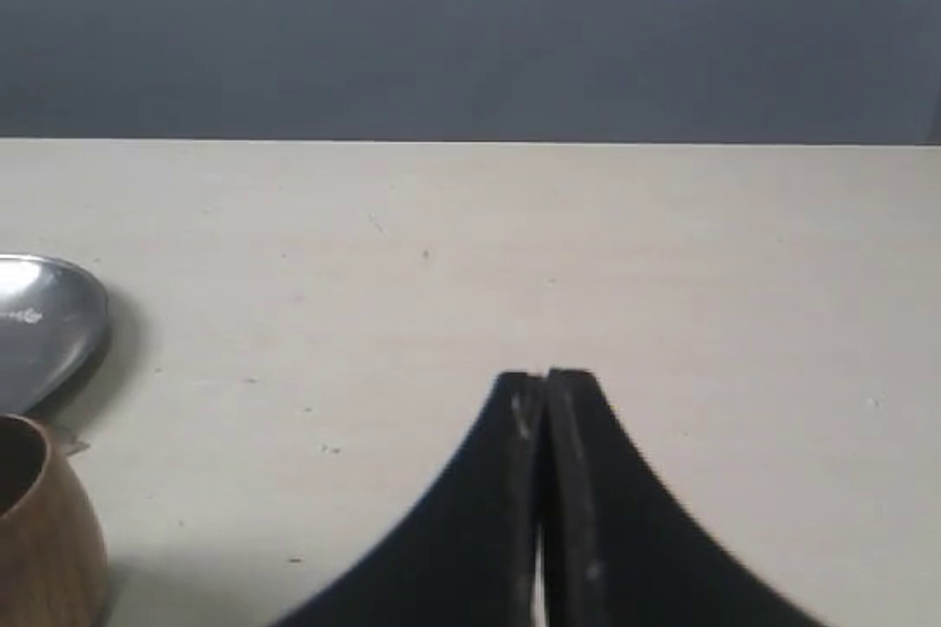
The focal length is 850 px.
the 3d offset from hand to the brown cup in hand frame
16 cm to the left, 12 cm down, 12 cm forward
